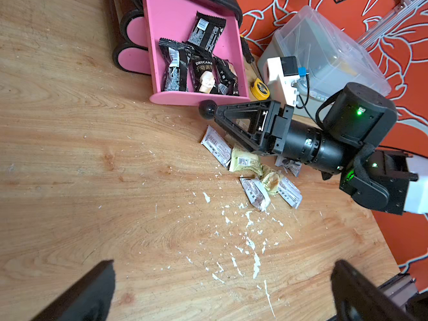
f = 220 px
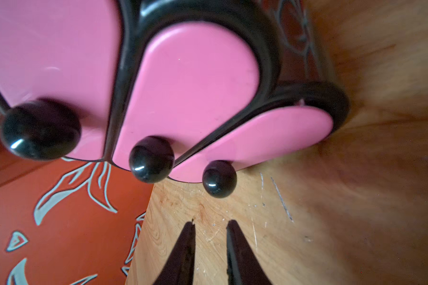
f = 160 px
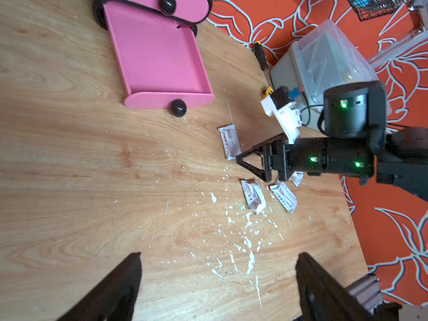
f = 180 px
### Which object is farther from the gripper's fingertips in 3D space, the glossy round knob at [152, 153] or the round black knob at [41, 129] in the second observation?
round black knob

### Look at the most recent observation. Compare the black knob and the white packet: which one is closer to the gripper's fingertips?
white packet

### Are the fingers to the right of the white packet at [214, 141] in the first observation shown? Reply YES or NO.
YES.

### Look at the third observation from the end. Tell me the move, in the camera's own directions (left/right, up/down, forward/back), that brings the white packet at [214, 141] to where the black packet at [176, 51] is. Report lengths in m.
0.05 to the left, 0.12 up, 0.11 back

